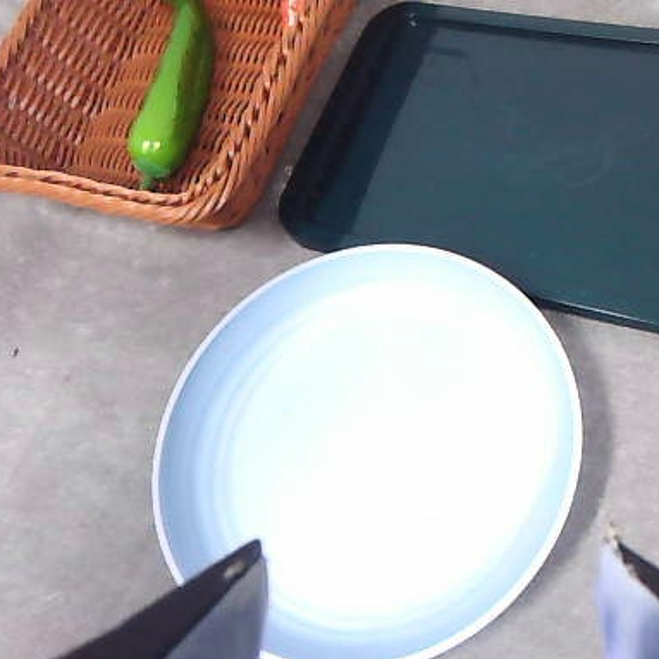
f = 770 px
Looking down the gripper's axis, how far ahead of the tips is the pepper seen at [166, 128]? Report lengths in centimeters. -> 33.9 cm
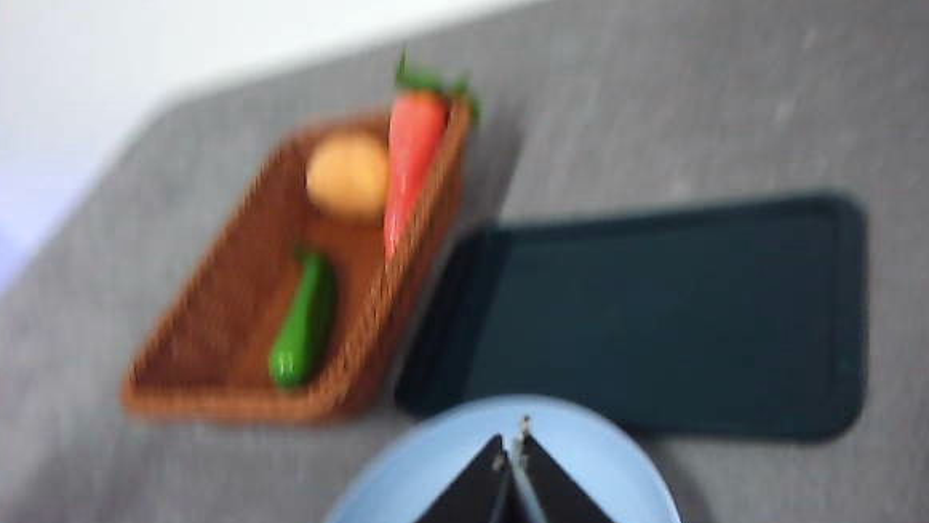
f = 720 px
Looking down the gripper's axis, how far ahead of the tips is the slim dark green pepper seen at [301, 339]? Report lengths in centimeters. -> 33.0 cm
